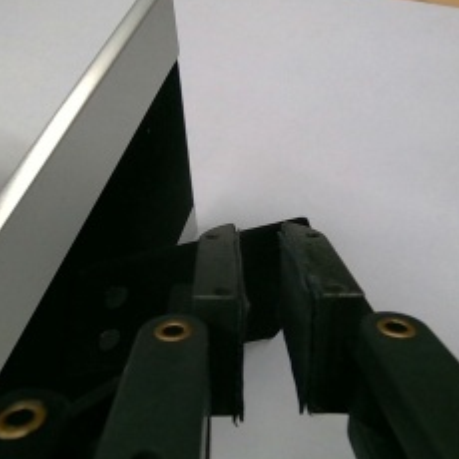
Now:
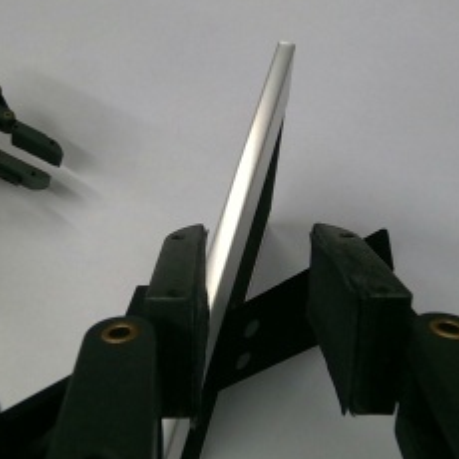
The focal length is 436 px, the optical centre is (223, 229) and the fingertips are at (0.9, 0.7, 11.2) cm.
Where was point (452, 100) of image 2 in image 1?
[390, 108]
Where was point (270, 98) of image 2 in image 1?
[124, 35]
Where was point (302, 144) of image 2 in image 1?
[240, 149]
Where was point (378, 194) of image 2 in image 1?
[312, 195]
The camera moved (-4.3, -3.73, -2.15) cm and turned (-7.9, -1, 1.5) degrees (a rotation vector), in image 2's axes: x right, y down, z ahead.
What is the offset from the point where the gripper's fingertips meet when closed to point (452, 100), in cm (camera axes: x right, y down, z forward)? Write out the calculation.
In image 1: (390, 108)
Lens distortion: small
Without the rotation = (390, 108) rotated by (7.9, 1, -1.5) degrees = (403, 34)
Parallax in y = 34 - 100 = -66 px
Pixels from centre = 34 - 229 = -195 px
Depth = (focal length × move down - pixels from centre × move ahead) / parallax = (436 × (-3.73) - (-195) × (-2.15)) / (-66) = (-1626.28 - 419.25) / (-66) = -2045.53 / (-66) = 31.0 cm
Right of the camera ≈ 16.4 cm
Down from the camera ≈ -9.3 cm
From the fingertips = (right, down, depth) - fingertips = (16.4, -9.3, 31.0) - (0.9, 0.7, 11.2) = (15.5, -10.0, 19.8) cm
Between the fingers? no
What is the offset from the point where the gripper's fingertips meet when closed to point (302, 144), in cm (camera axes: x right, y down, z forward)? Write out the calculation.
In image 1: (240, 149)
Lens distortion: small
Without the rotation = (240, 149) rotated by (7.9, 1, -1.5) degrees = (245, 84)
Parallax in y = 84 - 144 = -60 px
Pixels from centre = 84 - 229 = -145 px
Depth = (focal length × move down - pixels from centre × move ahead) / parallax = (436 × (-3.73) - (-145) × (-2.15)) / (-60) = (-1626.28 - 311.75) / (-60) = -1938.03 / (-60) = 32.3 cm
Right of the camera = (x - centre x) × depth / focal length = (302 - 223) × 32.3 / 436 = 5.9 cm
Down from the camera = (y - centre y) × depth / focal length = (144 - 229) × 32.3 / 436 = -6.3 cm
From the fingertips = (right, down, depth) - fingertips = (5.9, -6.3, 32.3) - (0.9, 0.7, 11.2) = (5.0, -7.0, 21.1) cm
Between the fingers? no
